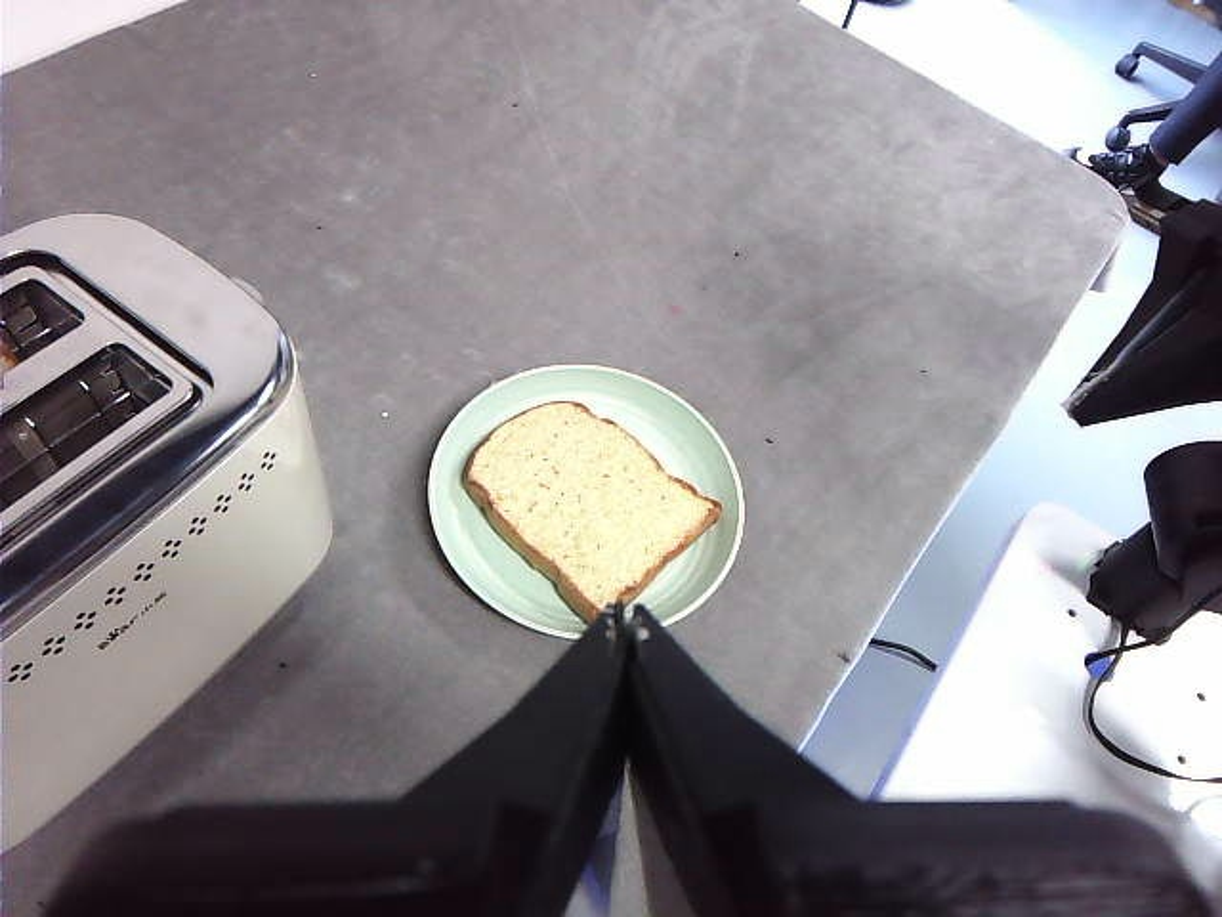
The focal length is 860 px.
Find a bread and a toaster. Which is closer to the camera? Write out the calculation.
Bread: pixel (583, 501), depth ≈ 54.7 cm
Toaster: pixel (167, 514), depth ≈ 33.8 cm
Comparison: 33.8 < 54.7
Closer: toaster
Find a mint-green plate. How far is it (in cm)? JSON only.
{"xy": [652, 411], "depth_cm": 60.9}
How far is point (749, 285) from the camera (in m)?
0.701
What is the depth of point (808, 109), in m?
0.841
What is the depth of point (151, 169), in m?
0.663
